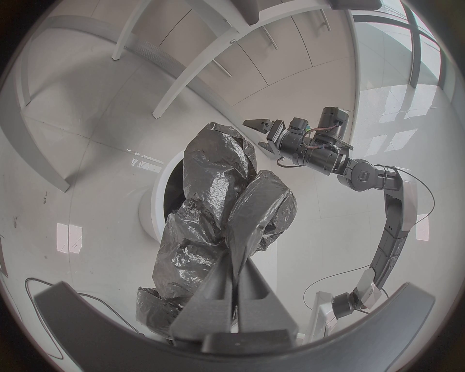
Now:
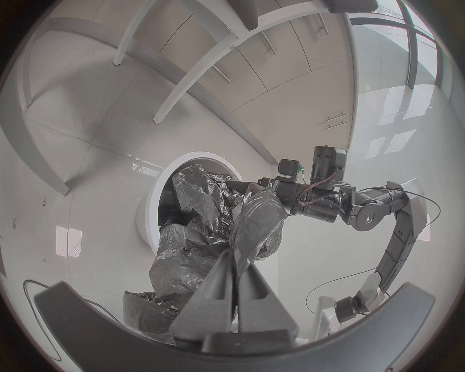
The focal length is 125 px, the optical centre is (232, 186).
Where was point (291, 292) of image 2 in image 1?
[289, 286]
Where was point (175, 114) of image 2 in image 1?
[175, 109]
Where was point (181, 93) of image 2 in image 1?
[181, 87]
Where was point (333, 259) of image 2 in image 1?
[331, 255]
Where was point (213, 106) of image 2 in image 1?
[213, 101]
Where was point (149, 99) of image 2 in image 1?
[148, 94]
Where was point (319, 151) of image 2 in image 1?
moved
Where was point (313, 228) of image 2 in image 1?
[311, 223]
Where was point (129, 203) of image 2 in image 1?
[130, 198]
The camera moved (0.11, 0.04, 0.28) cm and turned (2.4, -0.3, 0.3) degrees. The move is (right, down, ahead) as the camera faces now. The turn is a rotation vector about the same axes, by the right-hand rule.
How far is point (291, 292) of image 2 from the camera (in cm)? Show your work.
In image 1: (289, 286)
Lens distortion: too large to triangulate
Depth ≈ 78.0 cm
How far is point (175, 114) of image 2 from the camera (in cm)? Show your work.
In image 1: (175, 109)
Lens distortion: too large to triangulate
Depth ≈ 46.8 cm
